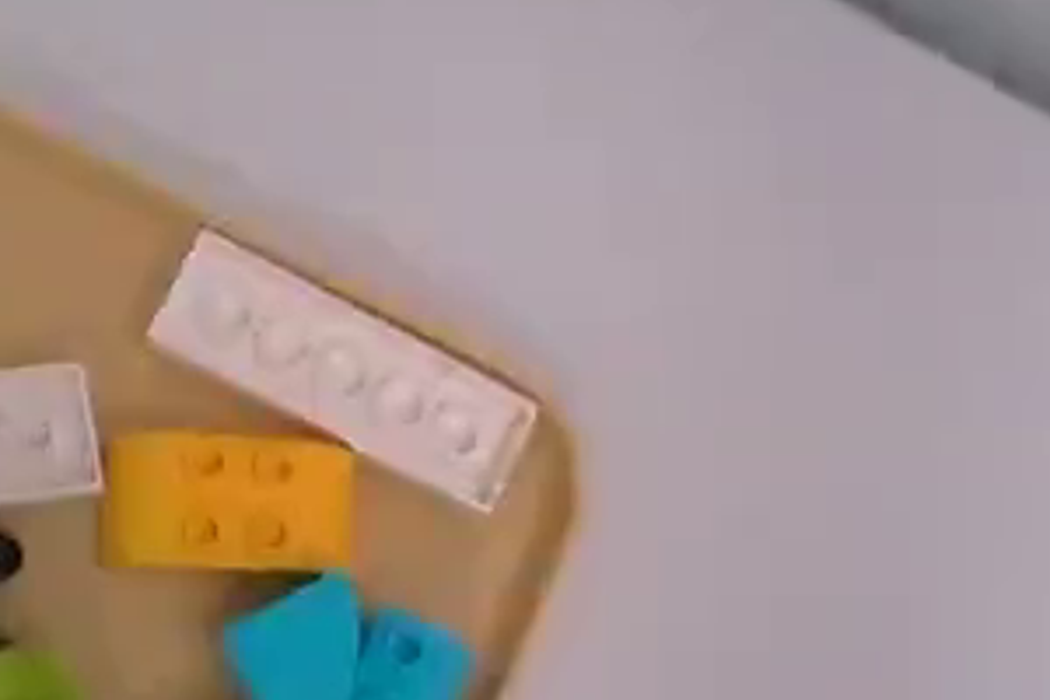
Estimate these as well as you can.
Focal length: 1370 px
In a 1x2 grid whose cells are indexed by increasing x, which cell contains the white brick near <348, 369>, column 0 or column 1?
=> column 0
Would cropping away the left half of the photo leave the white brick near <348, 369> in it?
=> no
